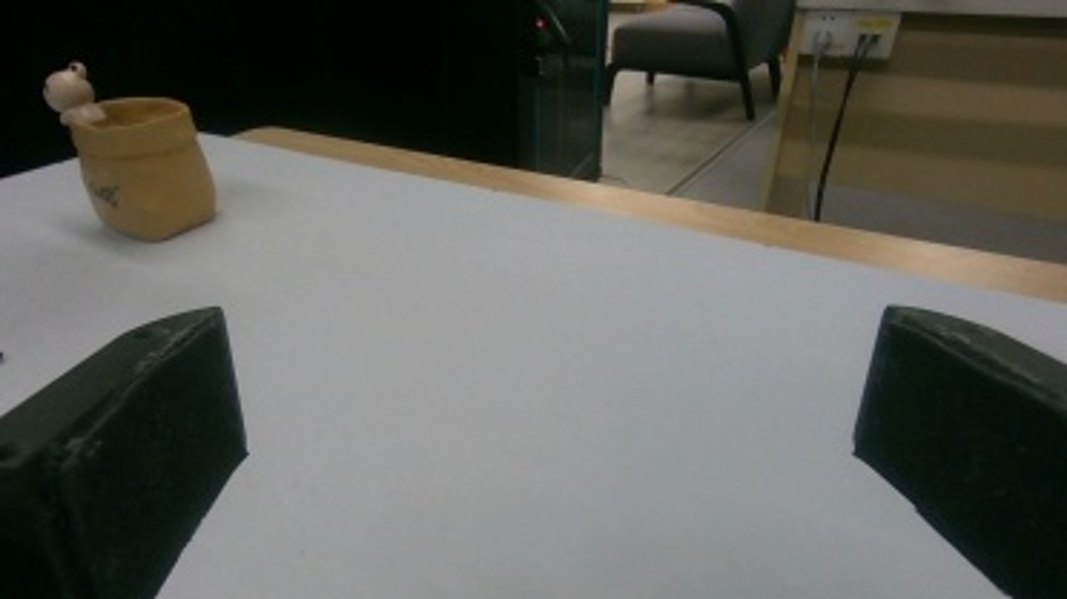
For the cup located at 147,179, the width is 2.9 inches.
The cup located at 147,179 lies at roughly 15.6 inches from the camera.
